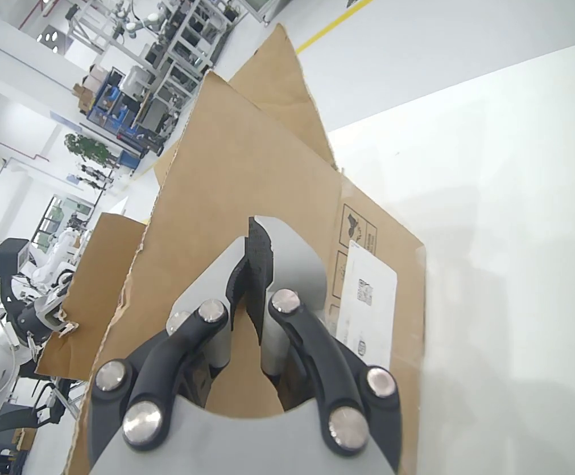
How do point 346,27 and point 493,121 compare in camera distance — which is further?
point 346,27

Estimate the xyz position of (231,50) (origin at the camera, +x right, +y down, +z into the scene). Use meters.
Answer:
(-0.858, -2.852, 4.001)

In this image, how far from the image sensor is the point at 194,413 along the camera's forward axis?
0.059m

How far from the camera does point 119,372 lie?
0.208 ft

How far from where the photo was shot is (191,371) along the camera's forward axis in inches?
2.91

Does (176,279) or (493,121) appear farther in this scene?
(493,121)

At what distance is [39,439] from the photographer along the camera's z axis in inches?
126.41

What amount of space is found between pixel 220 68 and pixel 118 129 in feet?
9.490

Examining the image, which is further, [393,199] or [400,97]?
[400,97]

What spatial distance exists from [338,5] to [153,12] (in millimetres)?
4087

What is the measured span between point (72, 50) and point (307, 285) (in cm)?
808.6

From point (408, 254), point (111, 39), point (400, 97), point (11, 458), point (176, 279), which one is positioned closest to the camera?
point (176, 279)

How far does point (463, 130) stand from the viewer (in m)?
0.326

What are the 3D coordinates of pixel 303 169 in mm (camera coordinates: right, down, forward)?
(9, -43, 174)

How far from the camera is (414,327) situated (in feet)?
0.836

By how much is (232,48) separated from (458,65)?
154.88 inches

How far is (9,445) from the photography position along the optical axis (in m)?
3.182

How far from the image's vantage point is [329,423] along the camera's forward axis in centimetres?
5.9

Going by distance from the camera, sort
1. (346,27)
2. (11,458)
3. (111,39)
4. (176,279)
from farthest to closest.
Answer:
(111,39)
(11,458)
(346,27)
(176,279)

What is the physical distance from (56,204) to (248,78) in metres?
7.505

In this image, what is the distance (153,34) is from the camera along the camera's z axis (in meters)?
4.663

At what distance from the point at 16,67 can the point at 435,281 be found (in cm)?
774.9

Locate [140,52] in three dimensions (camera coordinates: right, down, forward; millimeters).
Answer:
(-2919, -3706, 4952)
